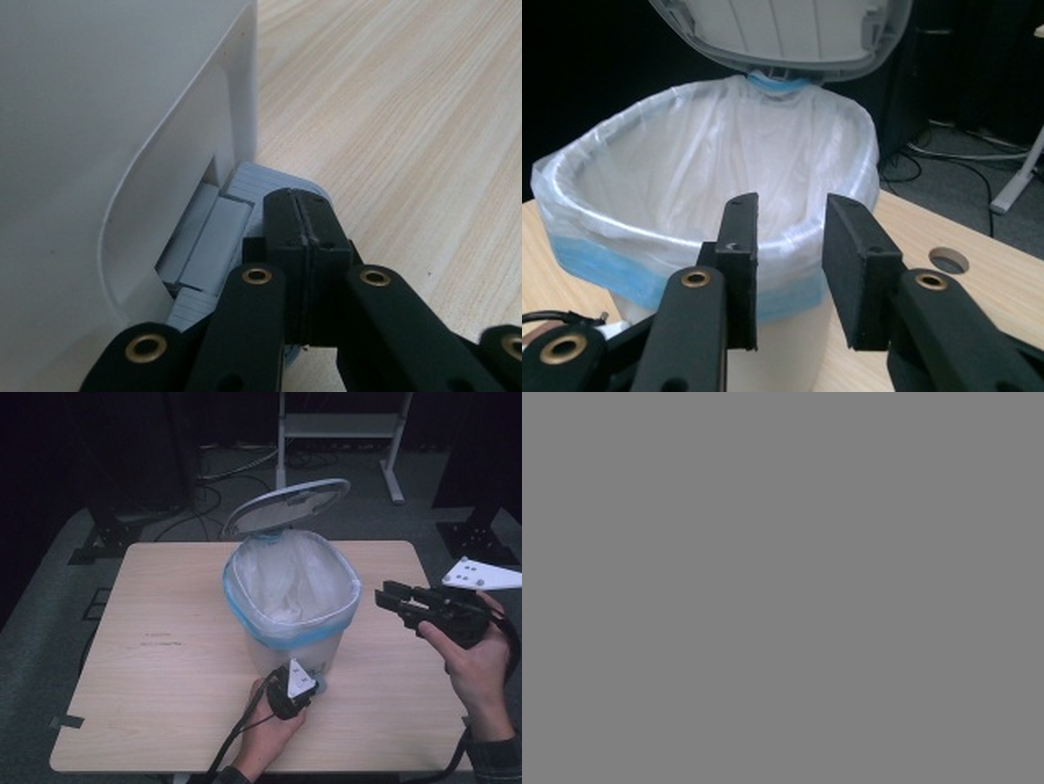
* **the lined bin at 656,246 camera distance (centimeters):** 15.7
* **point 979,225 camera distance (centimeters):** 156.9
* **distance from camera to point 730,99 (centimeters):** 31.9
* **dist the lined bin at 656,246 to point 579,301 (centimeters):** 32.4
